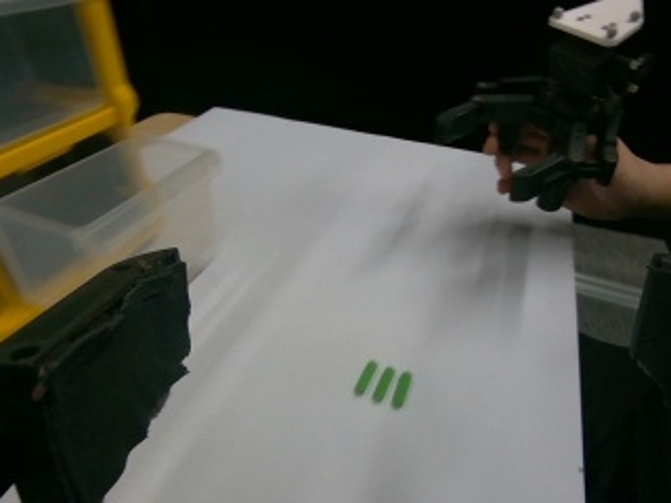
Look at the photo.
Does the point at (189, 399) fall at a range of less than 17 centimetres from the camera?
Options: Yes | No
No
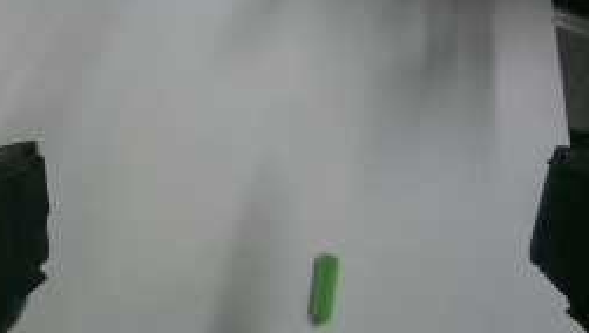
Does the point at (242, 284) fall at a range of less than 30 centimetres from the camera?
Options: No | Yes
Yes
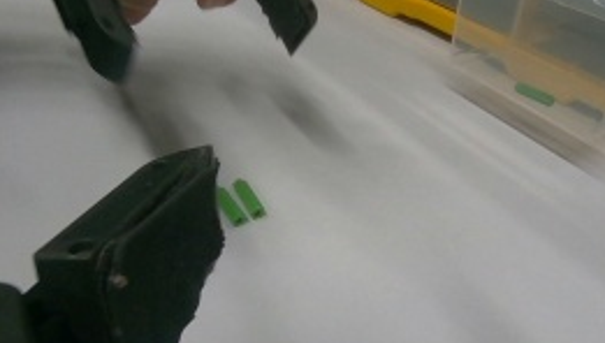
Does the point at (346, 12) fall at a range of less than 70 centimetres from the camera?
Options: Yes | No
Yes
